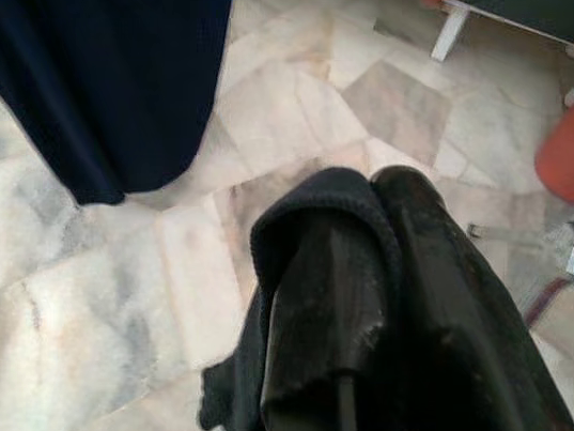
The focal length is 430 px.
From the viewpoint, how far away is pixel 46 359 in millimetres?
718

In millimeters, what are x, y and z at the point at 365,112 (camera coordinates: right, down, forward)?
(193, -254, 1059)

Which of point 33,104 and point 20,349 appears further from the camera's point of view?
point 20,349

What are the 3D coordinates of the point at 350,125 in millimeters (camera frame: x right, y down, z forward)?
(152, -216, 1032)

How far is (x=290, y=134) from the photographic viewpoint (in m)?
0.996

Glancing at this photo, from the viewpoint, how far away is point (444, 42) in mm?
1144

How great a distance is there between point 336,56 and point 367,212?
3.847ft

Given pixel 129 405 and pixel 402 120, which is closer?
pixel 129 405

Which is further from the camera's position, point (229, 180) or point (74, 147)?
point (229, 180)

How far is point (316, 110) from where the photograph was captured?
104.2cm

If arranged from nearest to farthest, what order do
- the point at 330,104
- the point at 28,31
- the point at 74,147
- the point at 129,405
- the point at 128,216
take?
the point at 28,31, the point at 74,147, the point at 129,405, the point at 128,216, the point at 330,104

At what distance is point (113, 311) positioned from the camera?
30.07 inches

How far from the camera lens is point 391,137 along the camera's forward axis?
3.377ft

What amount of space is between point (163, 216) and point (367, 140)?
0.493 m

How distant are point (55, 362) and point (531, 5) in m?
1.161

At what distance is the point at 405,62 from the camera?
1172 mm

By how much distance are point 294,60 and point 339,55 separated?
0.129 meters

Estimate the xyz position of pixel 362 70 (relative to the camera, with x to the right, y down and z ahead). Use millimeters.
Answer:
(202, -385, 1133)

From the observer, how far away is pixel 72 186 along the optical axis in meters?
0.674

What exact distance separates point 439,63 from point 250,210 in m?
0.715

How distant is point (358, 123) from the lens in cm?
103.9

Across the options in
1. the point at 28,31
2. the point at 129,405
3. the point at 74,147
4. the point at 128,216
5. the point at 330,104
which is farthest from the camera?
the point at 330,104

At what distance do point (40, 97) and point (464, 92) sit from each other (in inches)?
39.85
